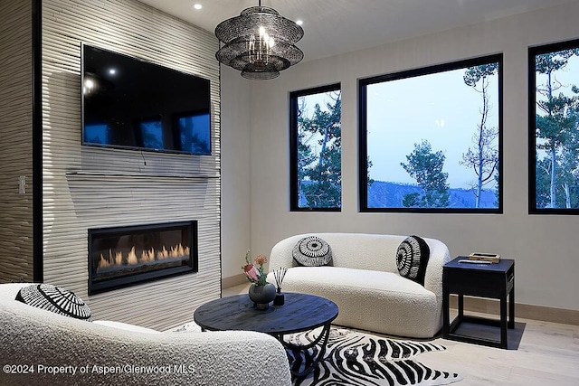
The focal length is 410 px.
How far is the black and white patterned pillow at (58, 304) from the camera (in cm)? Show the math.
Opposite edges: (17, 292), (91, 313)
Physical span ≈ 33.4 cm
Span in the image = √((91 - 17)² + (313 - 292)²) = 77 px
Depth = focal length · physical span / span in the image = 410 · 33.4 / 77 = 177.8 cm
